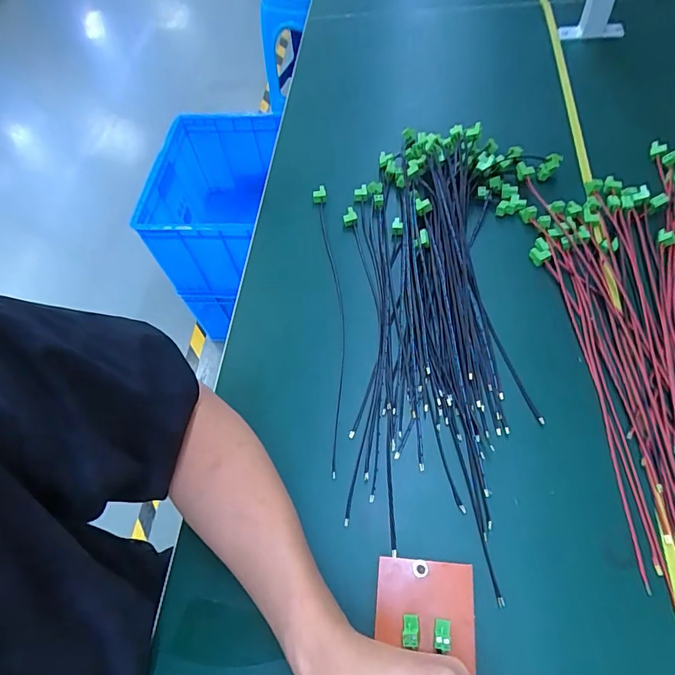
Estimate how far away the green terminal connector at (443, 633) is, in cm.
32.4
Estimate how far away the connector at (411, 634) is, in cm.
32.7
